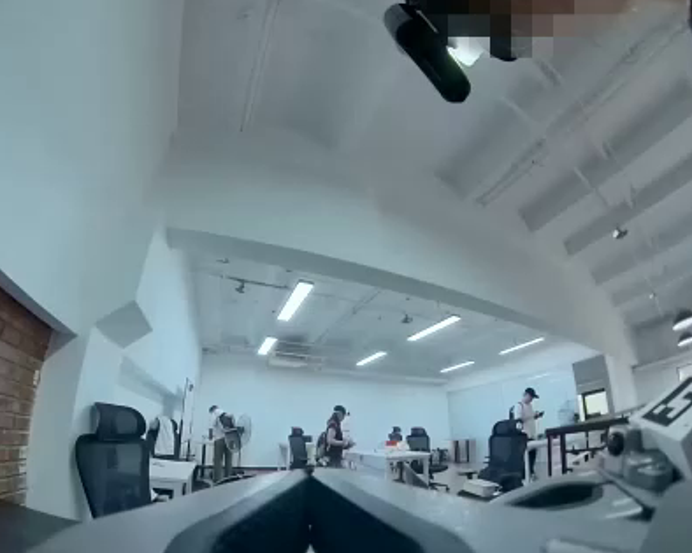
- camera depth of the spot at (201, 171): 1556 millimetres
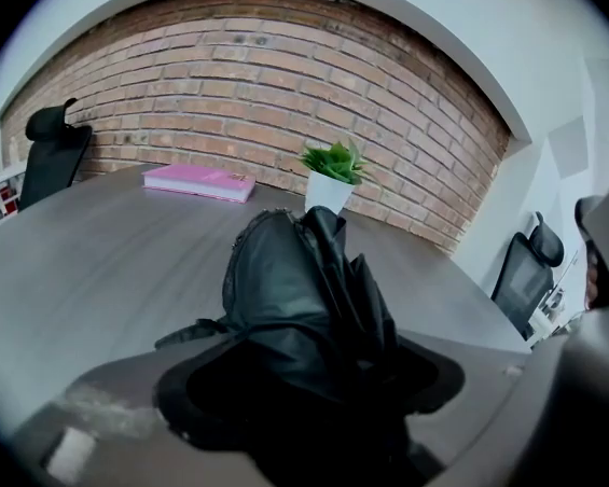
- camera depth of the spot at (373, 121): 400 millimetres
